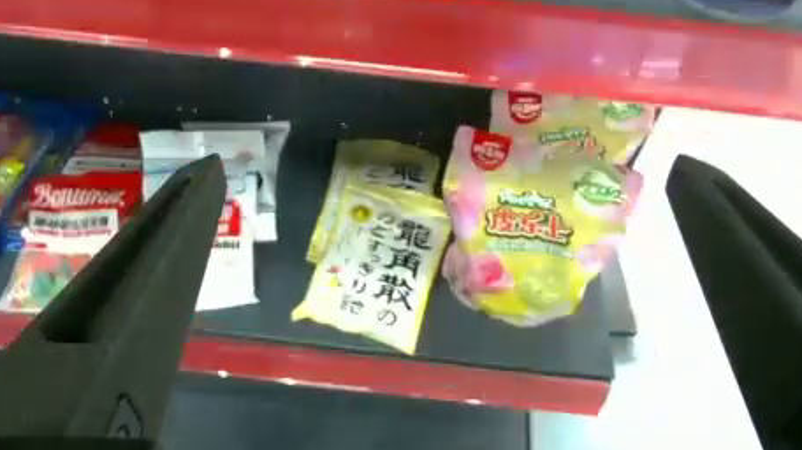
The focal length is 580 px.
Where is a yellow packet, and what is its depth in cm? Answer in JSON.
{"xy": [375, 273], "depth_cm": 62.0}
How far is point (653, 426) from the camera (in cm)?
104.6
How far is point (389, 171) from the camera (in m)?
0.720
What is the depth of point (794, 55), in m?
0.255
